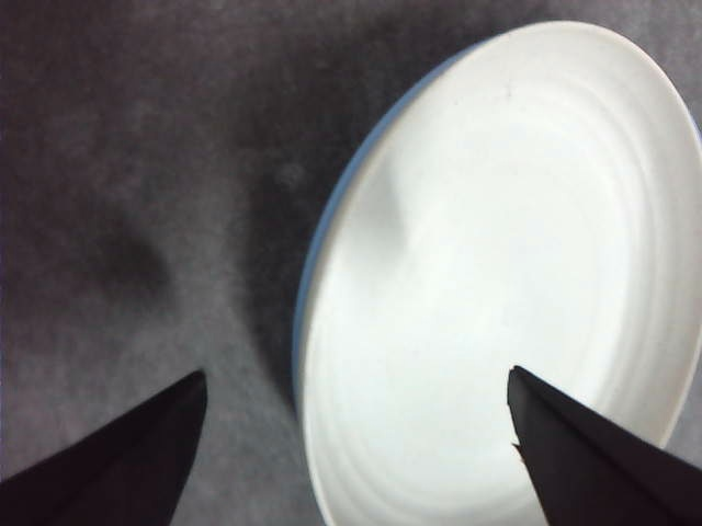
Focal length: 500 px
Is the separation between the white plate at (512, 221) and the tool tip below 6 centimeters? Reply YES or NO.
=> NO.
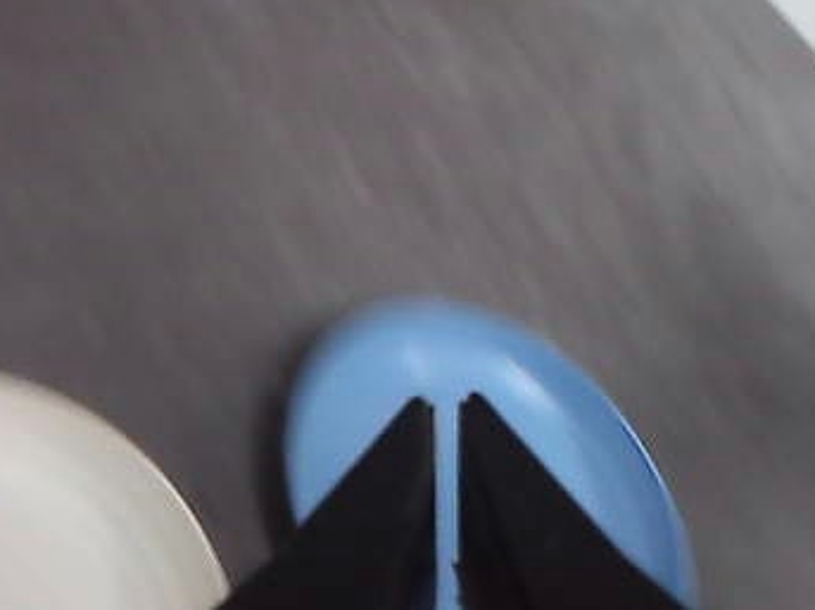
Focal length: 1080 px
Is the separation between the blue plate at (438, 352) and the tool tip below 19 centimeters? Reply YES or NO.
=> NO.
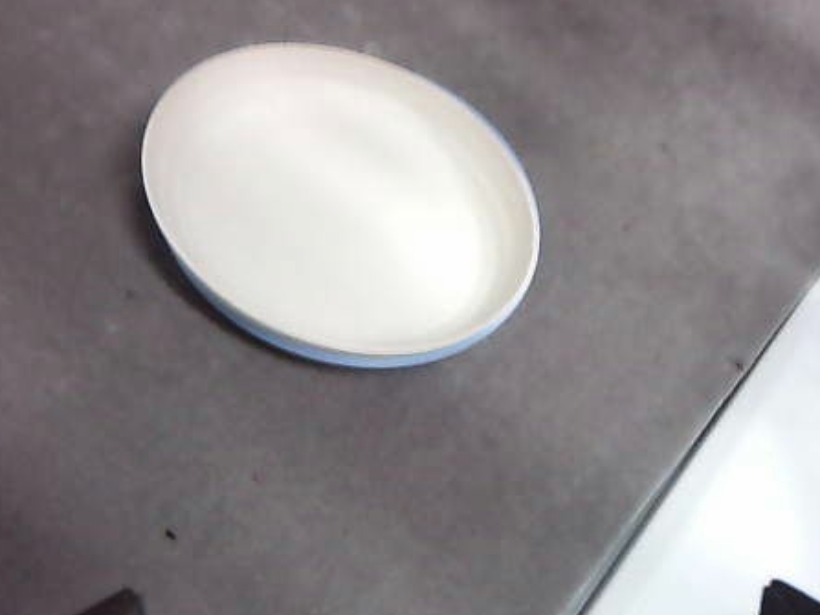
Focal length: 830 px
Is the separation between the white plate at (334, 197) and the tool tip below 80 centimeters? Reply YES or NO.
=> YES.
